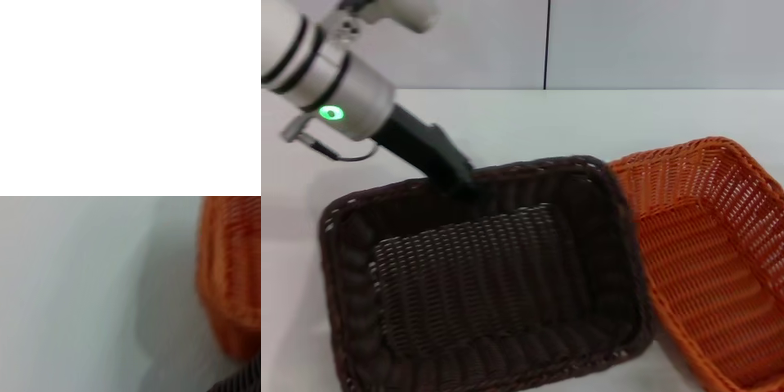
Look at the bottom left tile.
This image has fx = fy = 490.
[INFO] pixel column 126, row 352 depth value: 0.387 meters
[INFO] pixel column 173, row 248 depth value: 0.462 meters
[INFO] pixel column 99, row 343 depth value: 0.390 meters
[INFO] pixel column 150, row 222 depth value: 0.481 meters
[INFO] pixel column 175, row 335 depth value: 0.400 meters
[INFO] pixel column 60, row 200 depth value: 0.487 meters
